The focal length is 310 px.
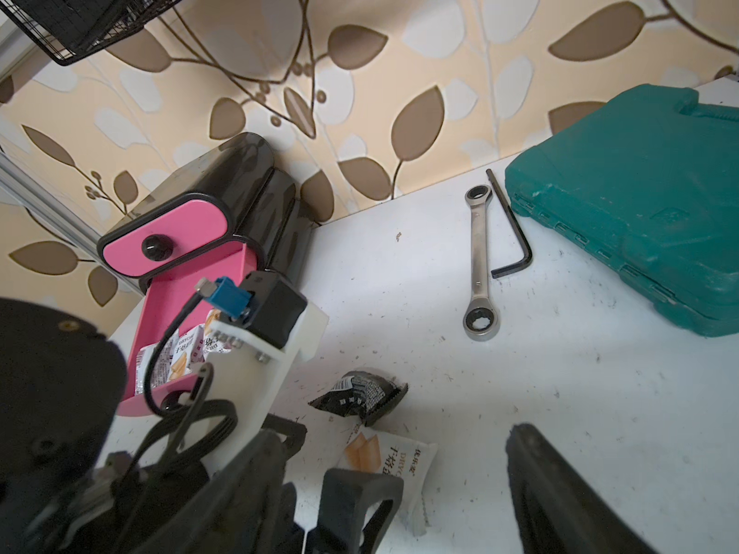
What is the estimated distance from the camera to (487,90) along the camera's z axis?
0.420 meters

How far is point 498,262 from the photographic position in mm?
336

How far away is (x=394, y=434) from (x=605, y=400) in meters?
0.163

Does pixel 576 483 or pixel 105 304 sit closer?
pixel 576 483

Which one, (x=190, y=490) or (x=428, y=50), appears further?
(x=428, y=50)

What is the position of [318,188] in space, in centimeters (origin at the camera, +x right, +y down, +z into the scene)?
(-9.0, -15.1, 56.8)

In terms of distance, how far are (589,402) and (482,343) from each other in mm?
91

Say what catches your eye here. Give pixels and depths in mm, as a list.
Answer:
- white cookie (395,460): 252 mm

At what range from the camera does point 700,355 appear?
197 mm

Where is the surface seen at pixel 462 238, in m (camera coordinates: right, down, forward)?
(0.122, -0.046, 0.394)

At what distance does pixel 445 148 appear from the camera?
480mm

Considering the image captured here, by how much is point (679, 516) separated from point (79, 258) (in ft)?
3.385

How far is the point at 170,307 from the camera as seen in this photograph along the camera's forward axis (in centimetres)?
49.4

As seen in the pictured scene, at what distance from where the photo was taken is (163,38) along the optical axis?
0.459 meters

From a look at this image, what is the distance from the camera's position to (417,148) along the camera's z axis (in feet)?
1.598

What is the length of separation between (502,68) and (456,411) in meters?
0.409

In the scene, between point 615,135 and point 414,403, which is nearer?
point 414,403

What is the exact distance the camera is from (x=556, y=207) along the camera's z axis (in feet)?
0.946
